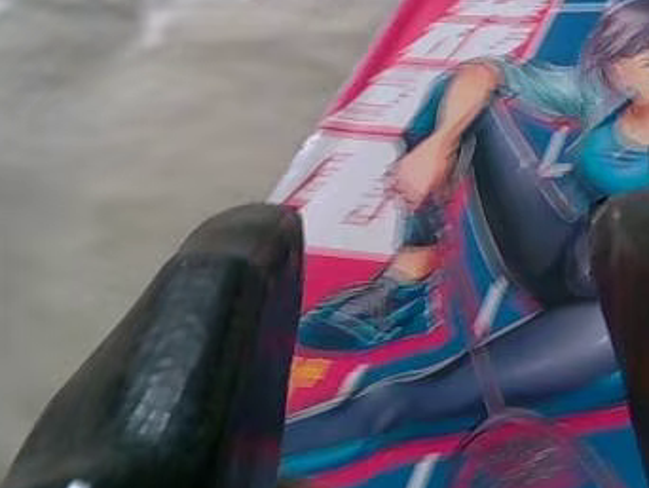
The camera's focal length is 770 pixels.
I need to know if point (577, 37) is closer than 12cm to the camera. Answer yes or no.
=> No
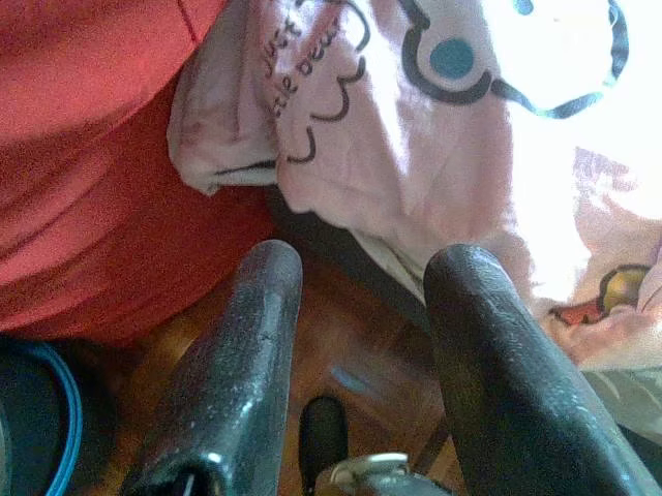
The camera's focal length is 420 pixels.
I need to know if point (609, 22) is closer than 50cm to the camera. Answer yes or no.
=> Yes
